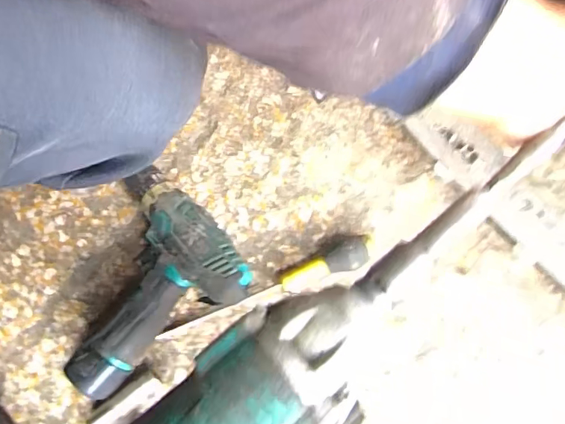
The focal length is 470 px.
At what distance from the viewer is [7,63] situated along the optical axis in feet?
0.69

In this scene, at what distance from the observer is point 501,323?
49.3cm

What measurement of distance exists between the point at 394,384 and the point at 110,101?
1.283 feet

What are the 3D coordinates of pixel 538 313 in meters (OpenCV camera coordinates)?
(0.272, 0.108, 0.499)

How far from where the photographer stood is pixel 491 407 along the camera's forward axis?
0.46 meters

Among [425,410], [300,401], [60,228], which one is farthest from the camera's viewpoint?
[60,228]

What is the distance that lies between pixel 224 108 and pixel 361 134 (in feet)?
0.56

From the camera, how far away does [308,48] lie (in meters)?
0.20

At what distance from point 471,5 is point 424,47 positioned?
0.076 feet

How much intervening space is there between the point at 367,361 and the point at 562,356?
0.20 metres

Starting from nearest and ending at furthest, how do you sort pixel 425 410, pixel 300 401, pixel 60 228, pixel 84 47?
pixel 300 401
pixel 84 47
pixel 425 410
pixel 60 228

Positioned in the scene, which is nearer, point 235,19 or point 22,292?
point 235,19

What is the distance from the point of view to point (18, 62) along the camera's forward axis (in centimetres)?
21.0

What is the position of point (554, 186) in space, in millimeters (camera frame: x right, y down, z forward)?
(315, -30, 545)

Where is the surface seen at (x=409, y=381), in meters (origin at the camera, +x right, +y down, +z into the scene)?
(0.128, 0.172, 0.474)

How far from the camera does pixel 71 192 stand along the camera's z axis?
53.9cm

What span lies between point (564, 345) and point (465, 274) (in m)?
0.12

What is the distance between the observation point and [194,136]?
567 millimetres

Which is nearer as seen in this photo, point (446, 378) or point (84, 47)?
point (84, 47)

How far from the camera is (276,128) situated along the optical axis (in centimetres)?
56.8

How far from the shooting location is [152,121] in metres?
0.24

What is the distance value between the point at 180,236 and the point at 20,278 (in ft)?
0.64

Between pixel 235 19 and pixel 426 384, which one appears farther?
pixel 426 384
